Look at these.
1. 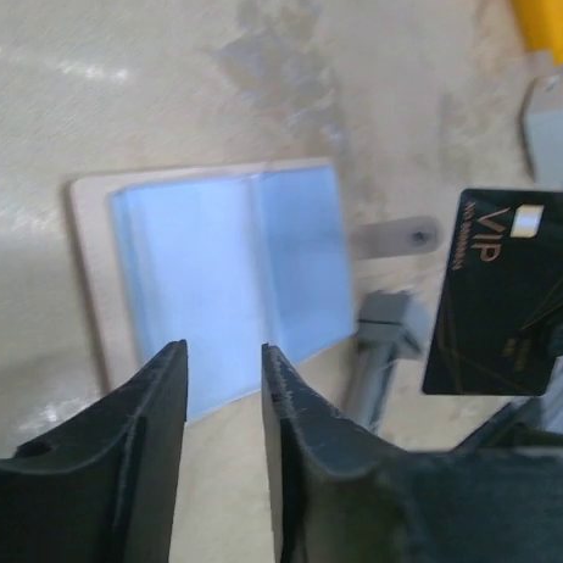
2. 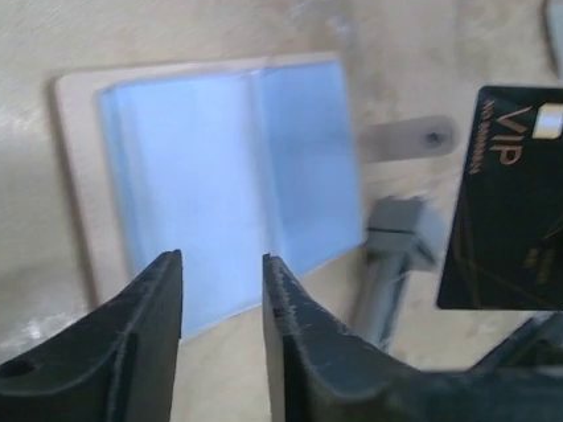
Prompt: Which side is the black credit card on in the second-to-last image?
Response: right

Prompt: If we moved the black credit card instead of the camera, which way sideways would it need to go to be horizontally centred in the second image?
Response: left

